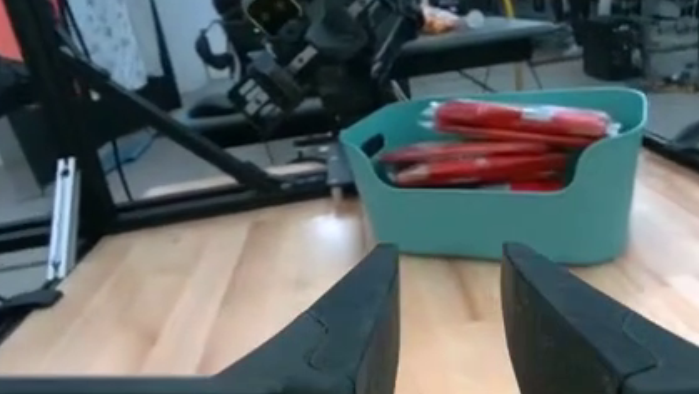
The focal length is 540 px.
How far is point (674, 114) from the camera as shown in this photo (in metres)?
3.334

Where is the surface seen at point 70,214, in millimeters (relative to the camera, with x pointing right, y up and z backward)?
(-320, -19, -659)

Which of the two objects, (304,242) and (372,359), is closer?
(372,359)

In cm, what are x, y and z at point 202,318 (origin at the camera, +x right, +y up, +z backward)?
(-12.5, -10.4, -48.8)

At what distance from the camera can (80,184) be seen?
691 mm

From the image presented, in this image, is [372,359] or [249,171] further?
[249,171]

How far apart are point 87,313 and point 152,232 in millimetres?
188

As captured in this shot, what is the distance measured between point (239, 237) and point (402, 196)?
0.244 meters

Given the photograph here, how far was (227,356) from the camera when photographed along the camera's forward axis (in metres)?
0.426

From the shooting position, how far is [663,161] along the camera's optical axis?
0.629 metres

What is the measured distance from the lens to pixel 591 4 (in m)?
4.406

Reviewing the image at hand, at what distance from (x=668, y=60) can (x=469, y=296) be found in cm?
467.8

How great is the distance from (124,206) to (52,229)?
4.60 inches

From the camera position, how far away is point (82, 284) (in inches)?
23.59

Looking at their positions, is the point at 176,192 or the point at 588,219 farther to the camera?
the point at 176,192

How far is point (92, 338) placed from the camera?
1.611ft

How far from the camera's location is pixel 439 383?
0.352m

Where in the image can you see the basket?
(544,227)
